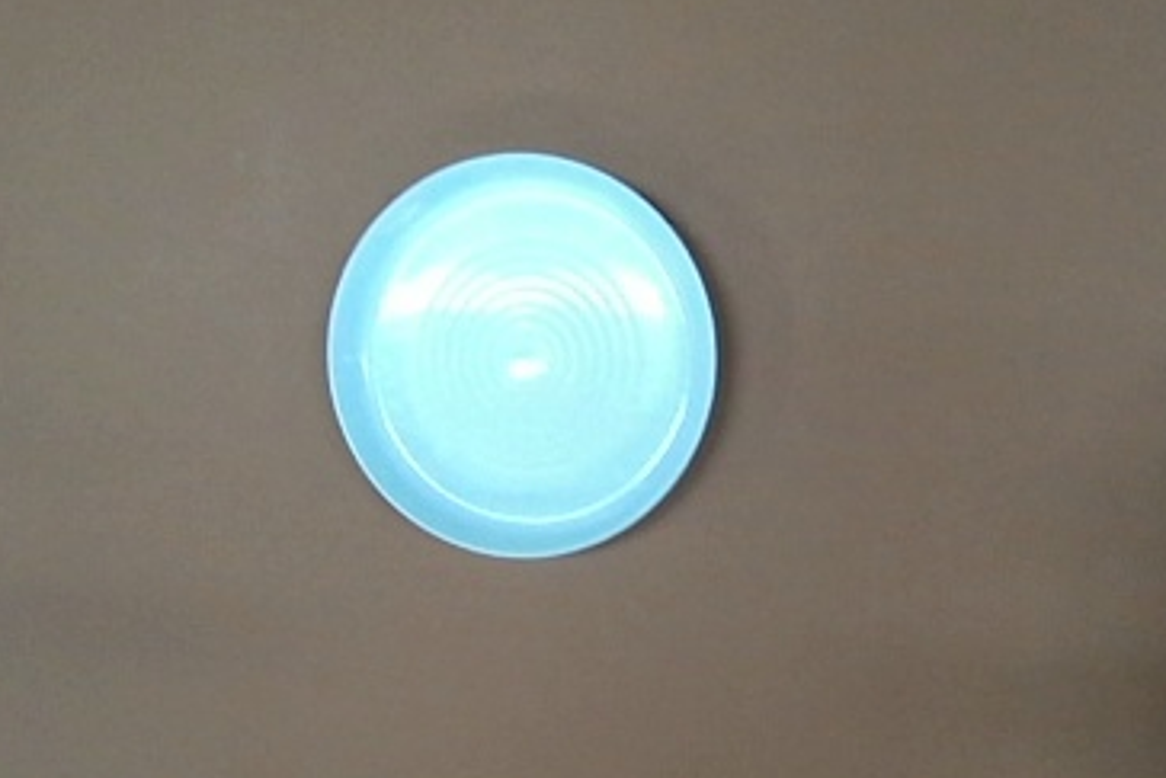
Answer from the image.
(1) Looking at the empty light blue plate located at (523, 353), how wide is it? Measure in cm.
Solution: ~18.6 cm.
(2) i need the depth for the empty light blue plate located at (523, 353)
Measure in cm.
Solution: ~58.4 cm.
